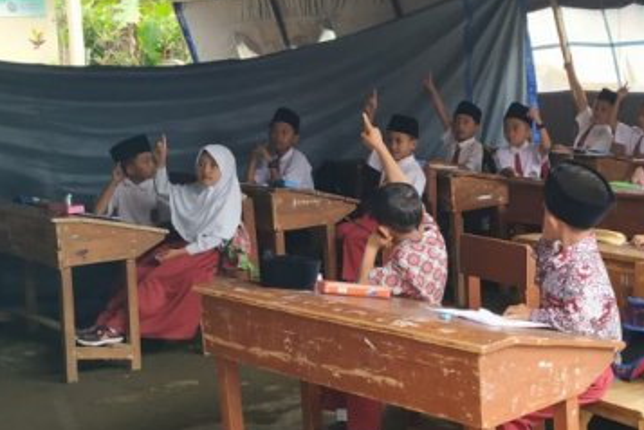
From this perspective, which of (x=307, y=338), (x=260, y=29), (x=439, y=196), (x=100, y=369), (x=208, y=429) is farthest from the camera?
(x=260, y=29)

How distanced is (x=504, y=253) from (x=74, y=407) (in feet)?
8.75

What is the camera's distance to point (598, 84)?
436 inches

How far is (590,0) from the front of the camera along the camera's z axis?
34.7ft

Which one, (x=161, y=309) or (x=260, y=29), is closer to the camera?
(x=161, y=309)

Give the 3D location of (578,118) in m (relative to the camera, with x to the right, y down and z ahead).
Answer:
(2.64, -0.99, 11.14)

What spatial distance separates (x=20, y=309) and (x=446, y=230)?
318 centimetres

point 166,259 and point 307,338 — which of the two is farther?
point 166,259

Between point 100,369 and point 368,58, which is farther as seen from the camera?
point 368,58

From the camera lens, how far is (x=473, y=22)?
948cm

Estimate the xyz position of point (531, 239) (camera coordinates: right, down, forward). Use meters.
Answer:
(1.06, 0.13, 5.51)

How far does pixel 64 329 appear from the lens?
6726mm

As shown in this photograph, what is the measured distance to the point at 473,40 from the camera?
31.2 ft

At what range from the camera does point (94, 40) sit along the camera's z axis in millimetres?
22362

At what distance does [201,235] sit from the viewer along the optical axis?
290 inches

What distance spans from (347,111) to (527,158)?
5.17ft

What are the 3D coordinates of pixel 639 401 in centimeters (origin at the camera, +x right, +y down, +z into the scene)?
(114, 67, 389)

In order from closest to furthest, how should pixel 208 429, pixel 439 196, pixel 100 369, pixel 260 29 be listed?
pixel 208 429
pixel 100 369
pixel 439 196
pixel 260 29

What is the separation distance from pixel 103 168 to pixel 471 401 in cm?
566

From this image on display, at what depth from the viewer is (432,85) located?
943cm

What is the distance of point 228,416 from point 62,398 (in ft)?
7.14

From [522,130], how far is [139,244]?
3642 mm

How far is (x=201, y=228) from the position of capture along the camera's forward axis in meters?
7.43
